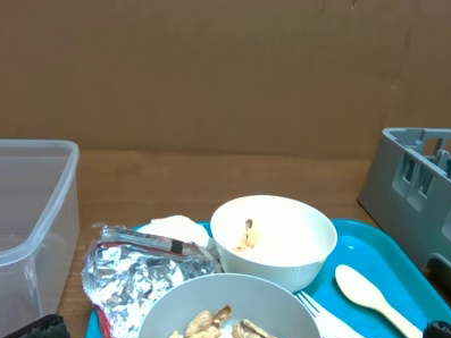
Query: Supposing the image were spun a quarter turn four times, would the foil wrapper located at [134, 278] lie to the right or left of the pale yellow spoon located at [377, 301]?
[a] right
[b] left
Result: b
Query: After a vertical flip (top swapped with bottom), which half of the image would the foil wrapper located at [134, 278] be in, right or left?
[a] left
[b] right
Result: a
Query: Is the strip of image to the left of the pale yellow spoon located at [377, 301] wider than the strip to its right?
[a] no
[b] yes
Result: b
